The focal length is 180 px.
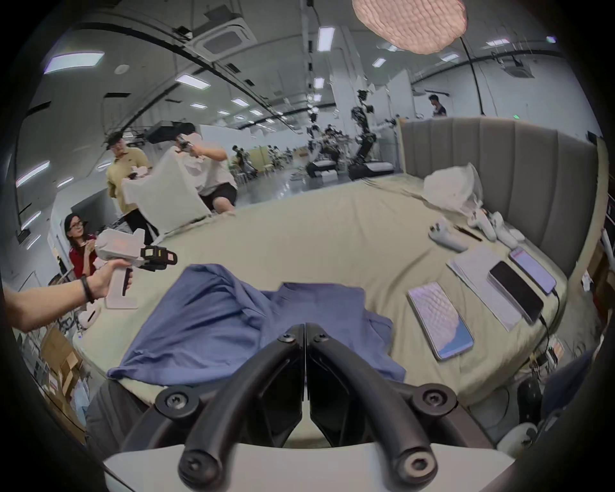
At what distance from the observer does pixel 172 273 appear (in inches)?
22.98

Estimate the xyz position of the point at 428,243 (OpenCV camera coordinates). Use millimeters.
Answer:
(313, -8, 408)

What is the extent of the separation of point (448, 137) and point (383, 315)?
0.792 metres

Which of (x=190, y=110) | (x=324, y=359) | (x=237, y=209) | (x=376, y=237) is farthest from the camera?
(x=190, y=110)

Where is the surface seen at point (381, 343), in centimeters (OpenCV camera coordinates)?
(9.2, 12.2, 19.6)

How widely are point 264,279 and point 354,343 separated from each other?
296 mm

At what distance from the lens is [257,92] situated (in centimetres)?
526.1

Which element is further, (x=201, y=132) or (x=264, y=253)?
(x=201, y=132)

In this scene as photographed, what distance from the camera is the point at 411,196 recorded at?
26.67 inches

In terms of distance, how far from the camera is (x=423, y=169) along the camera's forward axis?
0.808m

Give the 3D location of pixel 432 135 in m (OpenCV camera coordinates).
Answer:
(0.595, -0.527, 0.629)

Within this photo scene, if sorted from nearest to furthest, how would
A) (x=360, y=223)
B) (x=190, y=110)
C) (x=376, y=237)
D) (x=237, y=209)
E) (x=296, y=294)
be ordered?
(x=296, y=294)
(x=376, y=237)
(x=360, y=223)
(x=237, y=209)
(x=190, y=110)

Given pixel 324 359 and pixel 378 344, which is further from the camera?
pixel 378 344

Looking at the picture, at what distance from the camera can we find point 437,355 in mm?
186

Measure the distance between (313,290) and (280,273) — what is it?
15.9 centimetres

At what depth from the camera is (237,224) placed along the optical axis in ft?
2.859

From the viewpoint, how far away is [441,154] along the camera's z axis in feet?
2.027

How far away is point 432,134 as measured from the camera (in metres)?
0.622

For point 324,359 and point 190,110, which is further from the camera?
point 190,110

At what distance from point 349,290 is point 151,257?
46.6 centimetres

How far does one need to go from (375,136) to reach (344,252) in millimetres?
2619

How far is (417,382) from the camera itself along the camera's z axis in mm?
167

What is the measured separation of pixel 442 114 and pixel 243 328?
4.669 metres
